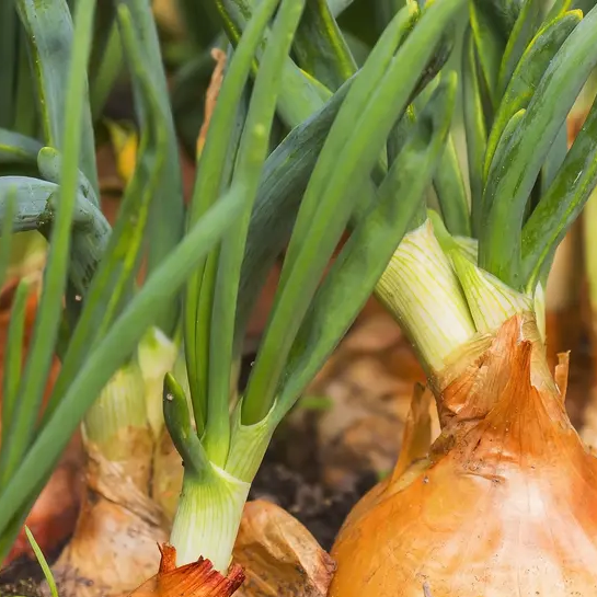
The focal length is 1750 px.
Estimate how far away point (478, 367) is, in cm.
35.8
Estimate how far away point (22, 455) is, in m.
0.314
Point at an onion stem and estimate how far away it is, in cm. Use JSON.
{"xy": [426, 297], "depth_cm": 36.6}
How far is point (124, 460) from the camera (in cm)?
39.6
